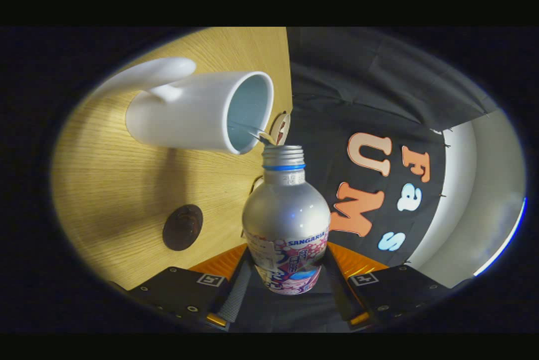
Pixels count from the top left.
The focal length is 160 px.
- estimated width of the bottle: 6.3 cm
